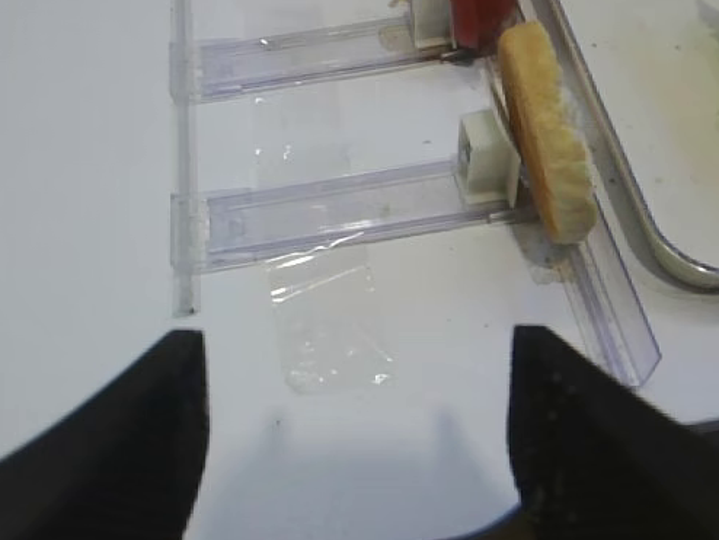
For the log: distance between the spot at pixel x=696, y=194 and the spot at pixel x=246, y=511 (cm)? Round it.
Answer: 23
Need to know the nearer one: the spot at pixel x=294, y=515 or the spot at pixel x=415, y=187.
Answer: spot at pixel x=294, y=515
Could you tell me how far apart the spot at pixel x=377, y=236 and the spot at pixel x=380, y=175 really are (cm)? Round it.
Answer: 3
how far away is the spot at pixel x=696, y=194 from the camera in this shot
Use cm. Round it.
Answer: 32
Checking: how far is the spot at pixel x=246, y=511 from my camera right now (cm)? Round it.
Answer: 27
What's the range from the camera to the spot at pixel x=377, y=236 (cm)? Round it.
Answer: 32
Depth reading at the spot at pixel x=380, y=175 (cm)? Round it.
Answer: 34
